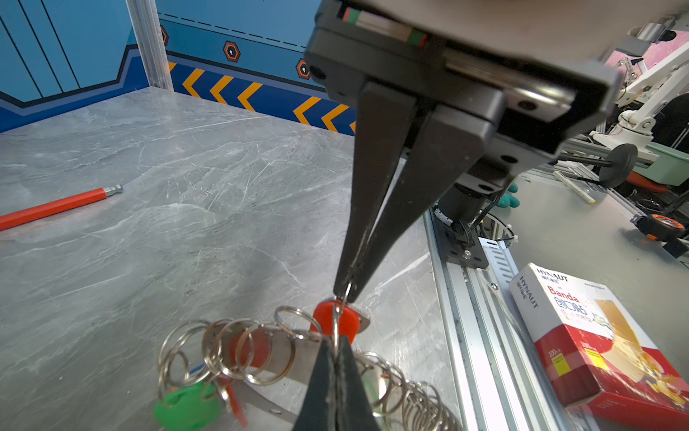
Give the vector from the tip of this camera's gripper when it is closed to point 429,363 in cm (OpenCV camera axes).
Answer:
(9.5, 9.2, 14.8)

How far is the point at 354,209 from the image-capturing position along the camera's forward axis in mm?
94

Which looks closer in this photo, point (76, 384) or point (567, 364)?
point (76, 384)

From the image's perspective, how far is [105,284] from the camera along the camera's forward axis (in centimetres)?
24.1

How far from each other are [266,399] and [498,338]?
25.5 centimetres

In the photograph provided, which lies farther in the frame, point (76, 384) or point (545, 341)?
point (545, 341)

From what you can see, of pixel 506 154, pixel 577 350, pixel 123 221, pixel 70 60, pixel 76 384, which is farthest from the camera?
pixel 70 60

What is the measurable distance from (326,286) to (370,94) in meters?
0.236

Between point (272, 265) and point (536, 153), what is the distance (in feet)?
0.870

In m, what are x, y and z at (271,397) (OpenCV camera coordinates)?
(-0.053, 0.143, 0.199)

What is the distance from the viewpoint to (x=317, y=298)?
10.69 inches

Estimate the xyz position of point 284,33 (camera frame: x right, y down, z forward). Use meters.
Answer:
(-0.124, -0.401, 0.586)

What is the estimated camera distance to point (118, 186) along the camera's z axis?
0.331 metres

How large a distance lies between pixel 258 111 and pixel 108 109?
326 millimetres

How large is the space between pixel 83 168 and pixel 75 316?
0.821 feet

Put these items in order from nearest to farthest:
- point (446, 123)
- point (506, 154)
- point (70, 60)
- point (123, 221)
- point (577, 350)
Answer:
point (446, 123), point (506, 154), point (577, 350), point (123, 221), point (70, 60)

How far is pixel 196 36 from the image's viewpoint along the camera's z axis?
619mm

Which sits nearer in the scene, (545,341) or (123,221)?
(545,341)

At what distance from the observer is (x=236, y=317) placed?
241 millimetres

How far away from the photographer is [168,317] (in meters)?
0.230

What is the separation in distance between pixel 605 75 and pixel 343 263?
10.0cm

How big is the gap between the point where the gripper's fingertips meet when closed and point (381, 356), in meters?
0.172

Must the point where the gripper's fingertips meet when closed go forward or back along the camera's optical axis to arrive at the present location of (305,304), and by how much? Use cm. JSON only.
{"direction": "forward", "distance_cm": 17.0}

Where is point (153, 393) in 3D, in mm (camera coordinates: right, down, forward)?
(-141, 133, 187)

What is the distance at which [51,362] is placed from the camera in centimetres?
19.0

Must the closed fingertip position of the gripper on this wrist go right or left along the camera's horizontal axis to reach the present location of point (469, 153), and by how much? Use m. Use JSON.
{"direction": "right", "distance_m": 0.044}

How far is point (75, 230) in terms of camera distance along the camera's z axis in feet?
0.917
